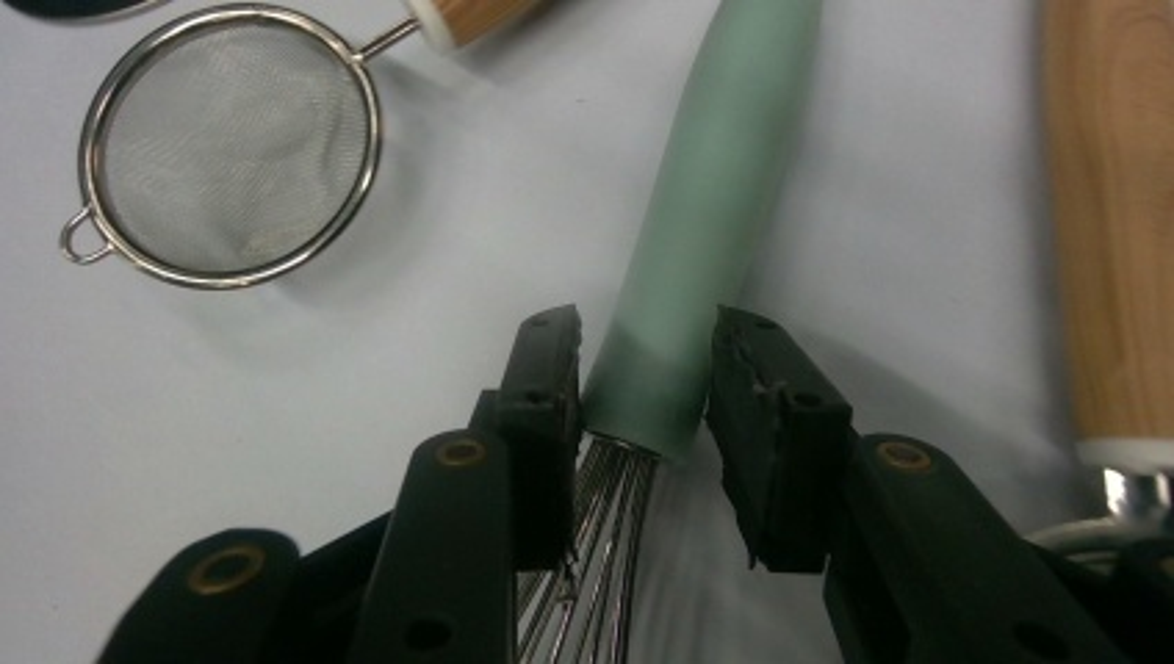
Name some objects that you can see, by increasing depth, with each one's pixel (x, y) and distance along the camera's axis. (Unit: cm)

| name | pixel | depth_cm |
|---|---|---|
| wooden handled utensil | [1108, 65] | 11.1 |
| metal mesh strainer | [231, 145] | 17.3 |

